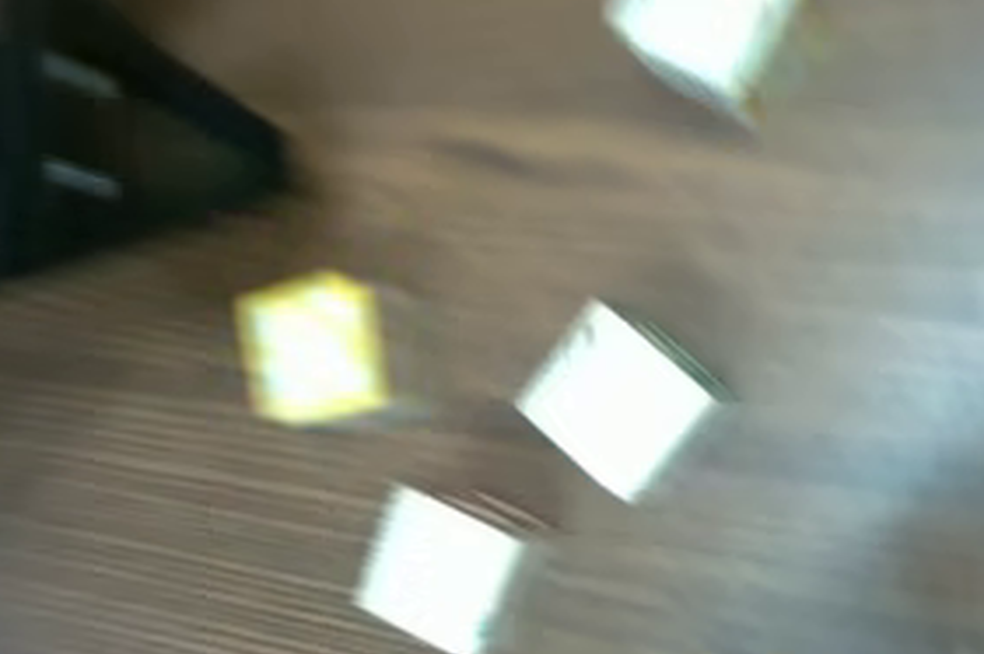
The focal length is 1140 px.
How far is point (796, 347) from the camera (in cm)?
26.4
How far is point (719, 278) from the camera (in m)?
0.271
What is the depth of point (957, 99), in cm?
25.6
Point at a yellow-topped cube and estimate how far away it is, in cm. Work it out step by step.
Pixel: (316, 368)
Endpoints: (303, 276), (327, 421)
Size in pixels = √((327 − 303)² + (421 − 276)²) = 147 px
True size ≈ 3.6 cm
Distance = focal length × true size / size in pixels = 1140 × 3.6 / 147 = 27.9 cm
